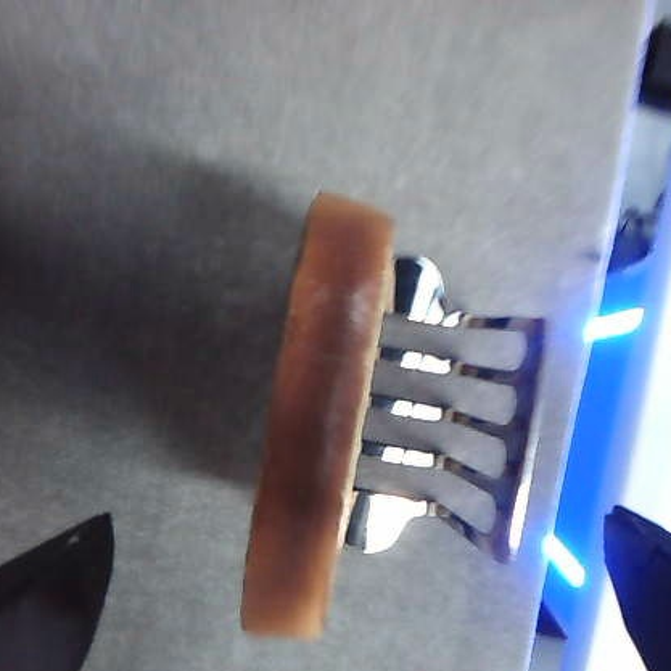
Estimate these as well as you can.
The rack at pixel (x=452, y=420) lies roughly 172 mm from the fingertips.
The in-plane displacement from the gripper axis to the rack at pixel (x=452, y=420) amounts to 35 mm to the right and 43 mm down.
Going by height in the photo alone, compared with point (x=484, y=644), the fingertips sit higher.
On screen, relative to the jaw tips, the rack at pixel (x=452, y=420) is higher.
